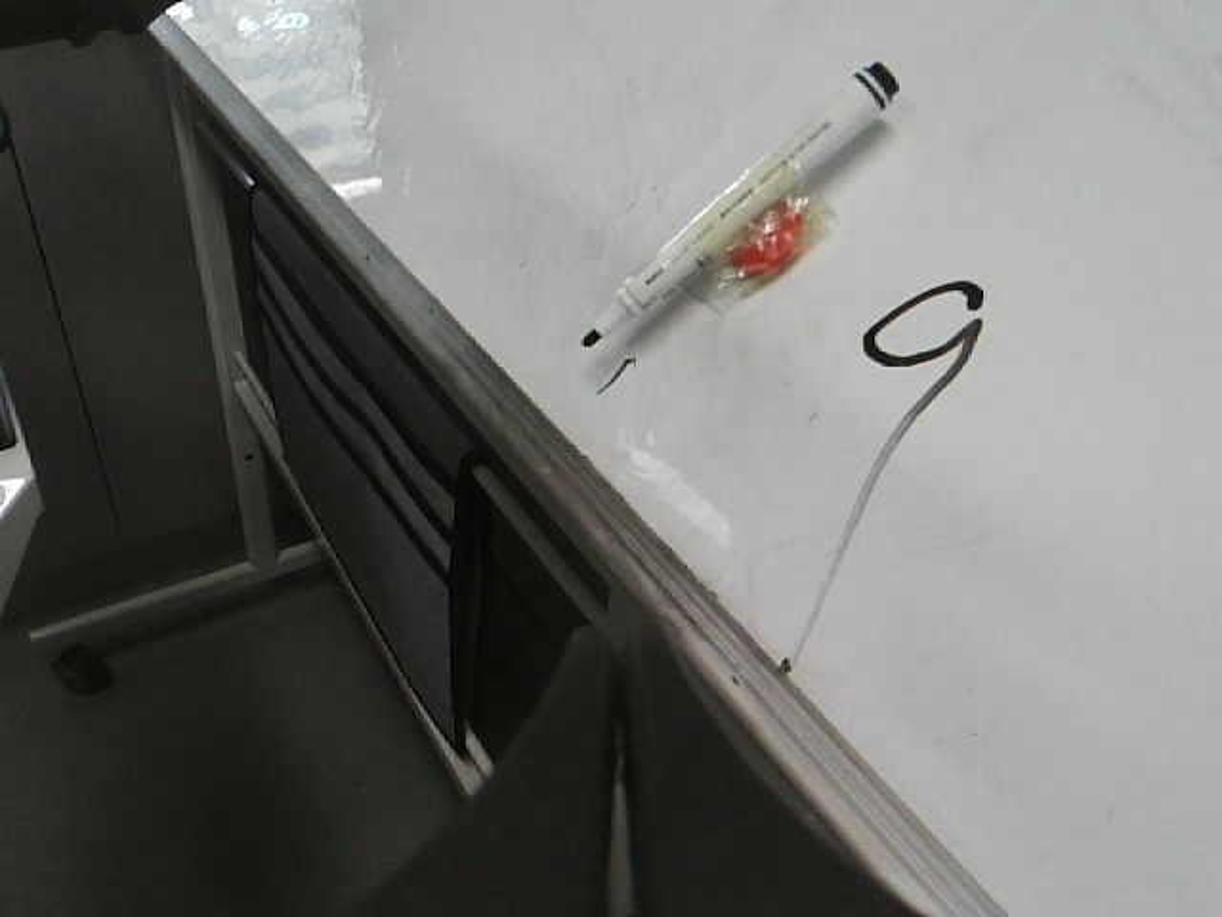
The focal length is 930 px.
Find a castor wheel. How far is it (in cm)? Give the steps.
Position in the image: (77, 671)
Edges: (62, 651), (101, 691)
Span in the image = sqrt((101 - 62)^2 + (691 - 651)^2) = 56 px
Actual span: about 6.9 cm
Distance from the camera = focal length * actual span / span in the image = 930 * 6.9 / 56 = 114.6 cm
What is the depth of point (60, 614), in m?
1.238
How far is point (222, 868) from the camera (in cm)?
104.6
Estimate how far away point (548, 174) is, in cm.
41.8
